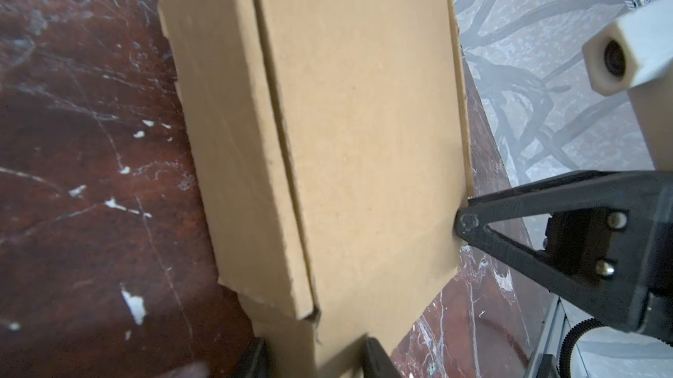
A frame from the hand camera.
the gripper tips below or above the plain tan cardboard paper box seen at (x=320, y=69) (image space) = below
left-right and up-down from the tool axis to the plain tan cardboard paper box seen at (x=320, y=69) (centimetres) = right 0.3; up 8.7
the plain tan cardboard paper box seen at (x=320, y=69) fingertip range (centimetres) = 9.0
